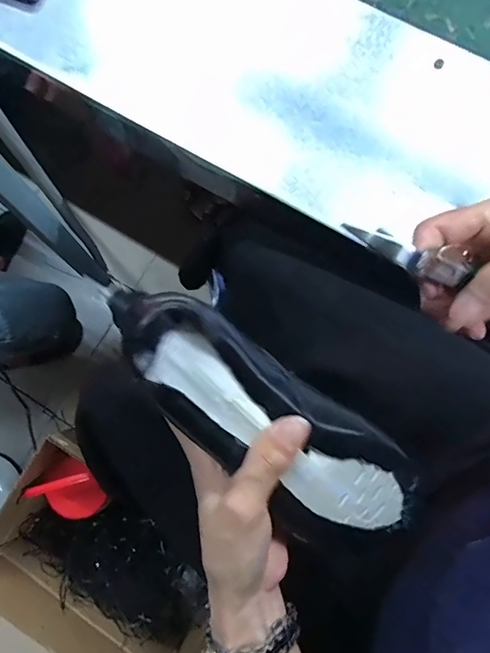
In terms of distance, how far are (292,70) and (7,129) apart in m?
0.294

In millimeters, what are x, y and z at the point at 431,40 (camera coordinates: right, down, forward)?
(183, -286, 479)

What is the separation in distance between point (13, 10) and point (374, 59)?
15.43 inches

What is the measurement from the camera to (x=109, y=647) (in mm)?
830

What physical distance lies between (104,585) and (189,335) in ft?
3.013

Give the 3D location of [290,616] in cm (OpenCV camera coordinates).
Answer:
(2.6, 18.0, 27.7)

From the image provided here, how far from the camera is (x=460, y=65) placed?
1.601 feet

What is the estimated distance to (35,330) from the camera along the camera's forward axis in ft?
2.453

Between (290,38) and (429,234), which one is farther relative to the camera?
(290,38)

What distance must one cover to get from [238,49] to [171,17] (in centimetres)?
8.4

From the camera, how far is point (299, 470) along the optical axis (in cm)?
26.7

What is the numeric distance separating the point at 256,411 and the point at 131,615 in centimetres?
91.5

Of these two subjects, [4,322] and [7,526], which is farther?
[7,526]

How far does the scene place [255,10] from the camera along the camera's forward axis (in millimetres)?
486

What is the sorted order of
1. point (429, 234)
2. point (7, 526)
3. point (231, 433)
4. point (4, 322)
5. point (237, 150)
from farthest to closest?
1. point (7, 526)
2. point (4, 322)
3. point (237, 150)
4. point (429, 234)
5. point (231, 433)

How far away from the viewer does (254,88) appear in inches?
18.70

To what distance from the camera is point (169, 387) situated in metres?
0.241

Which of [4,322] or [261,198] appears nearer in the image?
[261,198]

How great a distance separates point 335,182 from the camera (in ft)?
1.505

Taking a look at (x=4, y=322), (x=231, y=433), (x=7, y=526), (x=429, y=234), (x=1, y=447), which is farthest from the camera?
(x=1, y=447)

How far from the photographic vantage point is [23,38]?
1.521ft

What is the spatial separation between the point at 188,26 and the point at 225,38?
0.044 m

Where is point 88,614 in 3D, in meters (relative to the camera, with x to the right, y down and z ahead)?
(-0.325, 0.596, 0.873)
